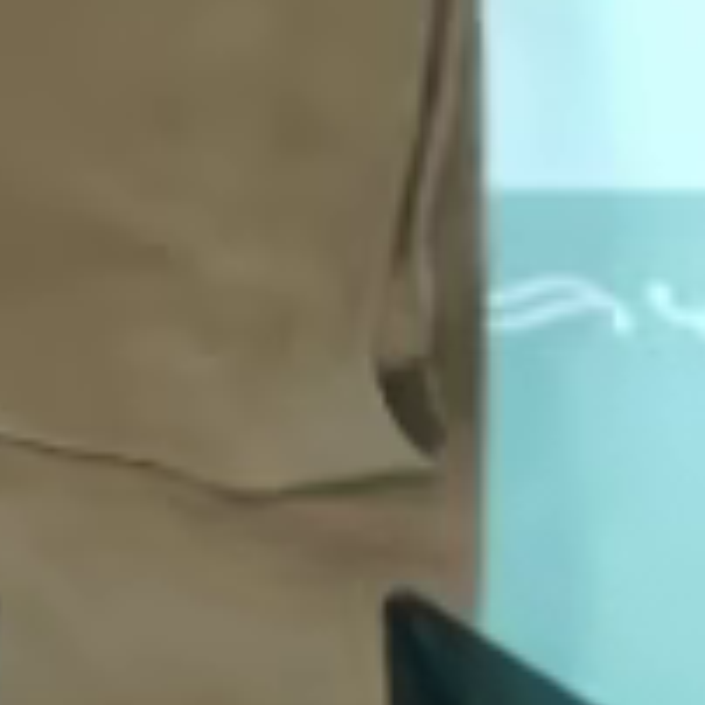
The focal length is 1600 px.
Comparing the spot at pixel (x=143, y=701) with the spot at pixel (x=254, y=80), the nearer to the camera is the spot at pixel (x=254, y=80).
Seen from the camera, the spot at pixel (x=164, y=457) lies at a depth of 12 inches.
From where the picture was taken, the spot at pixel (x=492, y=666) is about 7 inches away.
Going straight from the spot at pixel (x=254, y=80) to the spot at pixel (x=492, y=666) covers 4 inches.
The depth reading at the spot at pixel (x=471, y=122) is 10 inches.
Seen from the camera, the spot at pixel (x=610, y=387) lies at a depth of 10 inches.
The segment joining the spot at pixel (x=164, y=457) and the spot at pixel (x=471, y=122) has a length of 4 inches.
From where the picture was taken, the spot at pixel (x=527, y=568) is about 11 inches away.
